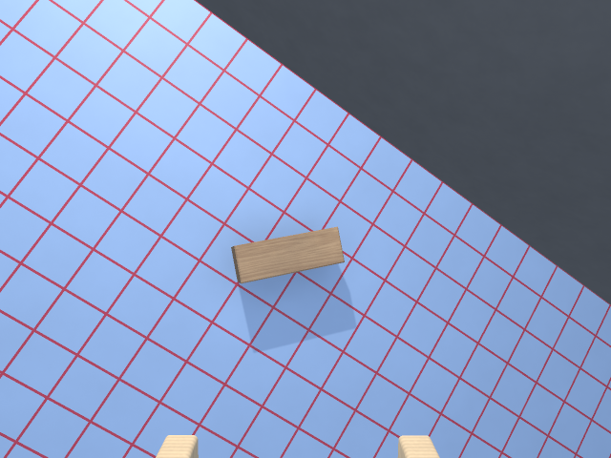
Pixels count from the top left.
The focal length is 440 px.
The block seen at [287, 255] is at a depth of 14.2in.
For the spot at pixel [143, 445] versus the spot at pixel [423, 186], closer to the camera is the spot at pixel [143, 445].
Measured point to point, the spot at pixel [143, 445] and the block seen at [287, 255] are 8.0in apart.
The direct distance between the spot at pixel [37, 176] and the spot at pixel [63, 398] works out to 7.3in.
The spot at pixel [304, 166] lies at a distance from the spot at pixel [14, 177] of about 9.7in.
Looking at the spot at pixel [63, 398] and the spot at pixel [516, 425], the one further back is the spot at pixel [516, 425].
The distance from the spot at pixel [516, 425] to the spot at pixel [423, 186] is 10.3in.
